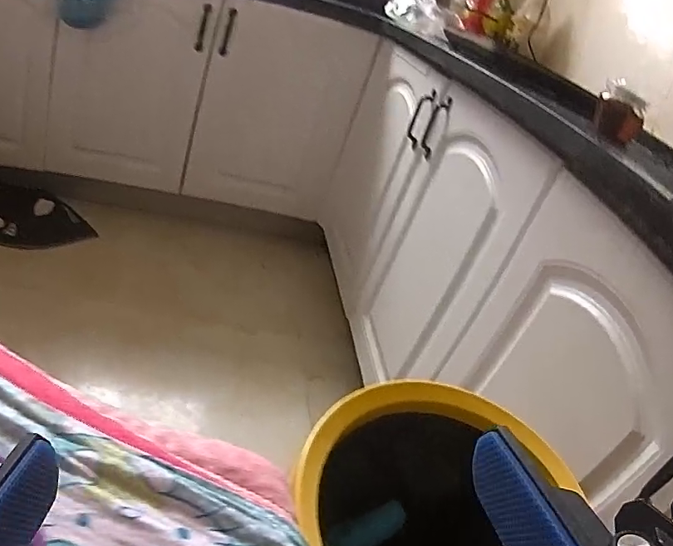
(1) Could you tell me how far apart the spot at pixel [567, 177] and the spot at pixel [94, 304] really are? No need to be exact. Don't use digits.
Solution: Ninety-nine centimetres
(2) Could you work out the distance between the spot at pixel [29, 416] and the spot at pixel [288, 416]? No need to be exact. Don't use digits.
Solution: Eighty-four centimetres
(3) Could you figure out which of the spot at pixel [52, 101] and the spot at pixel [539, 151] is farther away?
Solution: The spot at pixel [52, 101]
